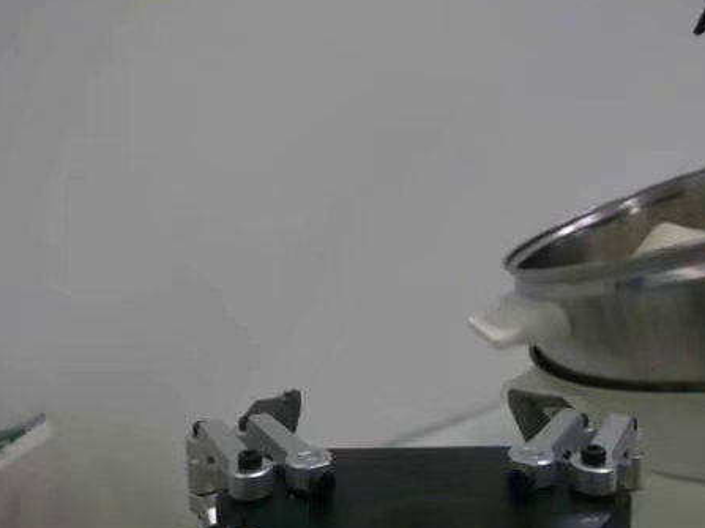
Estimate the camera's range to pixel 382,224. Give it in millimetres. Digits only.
663

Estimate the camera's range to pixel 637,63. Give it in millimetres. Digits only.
645

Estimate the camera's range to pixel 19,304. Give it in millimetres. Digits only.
673

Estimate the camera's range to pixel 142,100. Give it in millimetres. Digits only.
653

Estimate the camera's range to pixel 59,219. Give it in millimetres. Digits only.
664

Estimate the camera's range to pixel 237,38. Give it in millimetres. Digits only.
648

